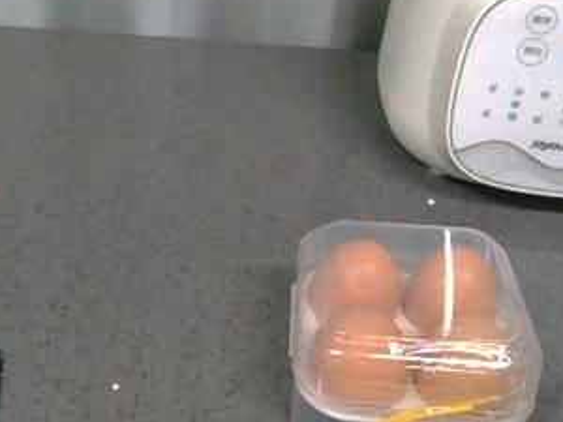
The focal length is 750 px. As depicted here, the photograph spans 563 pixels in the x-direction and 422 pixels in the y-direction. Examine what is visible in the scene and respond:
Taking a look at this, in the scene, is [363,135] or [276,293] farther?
[363,135]

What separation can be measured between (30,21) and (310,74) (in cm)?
27.3

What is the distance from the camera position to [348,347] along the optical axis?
11.58 inches

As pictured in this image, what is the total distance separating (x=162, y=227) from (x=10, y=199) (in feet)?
0.331

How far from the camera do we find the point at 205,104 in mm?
609

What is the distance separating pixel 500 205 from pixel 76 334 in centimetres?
29.4

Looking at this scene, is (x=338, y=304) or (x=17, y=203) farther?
(x=17, y=203)

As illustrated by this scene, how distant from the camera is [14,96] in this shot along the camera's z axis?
0.593 meters

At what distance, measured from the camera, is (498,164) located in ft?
1.549

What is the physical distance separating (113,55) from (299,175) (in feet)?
0.880

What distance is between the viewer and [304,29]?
0.701m

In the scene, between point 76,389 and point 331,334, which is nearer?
point 331,334

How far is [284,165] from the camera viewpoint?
528 mm

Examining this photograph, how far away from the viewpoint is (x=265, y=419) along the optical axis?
33.3cm

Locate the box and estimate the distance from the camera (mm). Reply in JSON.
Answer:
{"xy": [413, 344], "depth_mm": 296}

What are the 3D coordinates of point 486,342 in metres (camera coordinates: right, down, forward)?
(0.079, 0.051, 0.297)

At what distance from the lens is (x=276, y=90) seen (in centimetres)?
64.3

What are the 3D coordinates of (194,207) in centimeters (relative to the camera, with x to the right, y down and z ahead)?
(-5.6, -0.2, 47.3)
